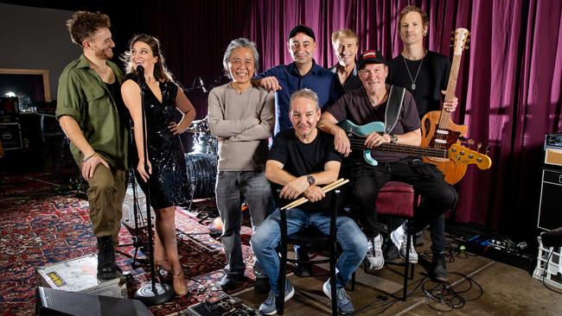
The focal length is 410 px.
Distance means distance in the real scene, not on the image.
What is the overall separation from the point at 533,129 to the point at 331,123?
6.26 ft

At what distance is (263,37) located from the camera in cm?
612

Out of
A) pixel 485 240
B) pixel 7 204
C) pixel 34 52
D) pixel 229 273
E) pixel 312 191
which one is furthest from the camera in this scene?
pixel 34 52

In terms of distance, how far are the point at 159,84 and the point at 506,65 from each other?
2956 millimetres

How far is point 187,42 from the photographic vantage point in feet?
25.7

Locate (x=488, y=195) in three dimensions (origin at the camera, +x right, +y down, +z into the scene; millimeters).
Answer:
(1930, 351, 3836)

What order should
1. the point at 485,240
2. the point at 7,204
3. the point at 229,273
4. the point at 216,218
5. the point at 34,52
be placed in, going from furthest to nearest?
1. the point at 34,52
2. the point at 7,204
3. the point at 216,218
4. the point at 485,240
5. the point at 229,273

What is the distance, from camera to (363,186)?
2807 millimetres

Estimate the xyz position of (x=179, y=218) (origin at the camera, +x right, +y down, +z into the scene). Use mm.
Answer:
(-1177, 706, 4766)

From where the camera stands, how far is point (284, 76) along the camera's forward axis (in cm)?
307

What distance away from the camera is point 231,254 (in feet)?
9.61

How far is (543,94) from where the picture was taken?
3.43 metres

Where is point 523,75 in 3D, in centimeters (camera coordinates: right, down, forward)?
(209, -71, 354)

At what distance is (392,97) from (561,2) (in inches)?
69.0

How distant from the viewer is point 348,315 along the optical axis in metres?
2.58

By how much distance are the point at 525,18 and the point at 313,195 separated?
2.62 metres

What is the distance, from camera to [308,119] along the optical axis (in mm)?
2523

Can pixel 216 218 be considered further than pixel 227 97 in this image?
Yes

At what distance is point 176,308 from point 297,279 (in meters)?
0.91

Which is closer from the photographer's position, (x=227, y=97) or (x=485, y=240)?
(x=227, y=97)

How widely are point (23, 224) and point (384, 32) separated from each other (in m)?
4.46

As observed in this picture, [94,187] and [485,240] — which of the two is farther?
[485,240]

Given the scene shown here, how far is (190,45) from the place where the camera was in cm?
773
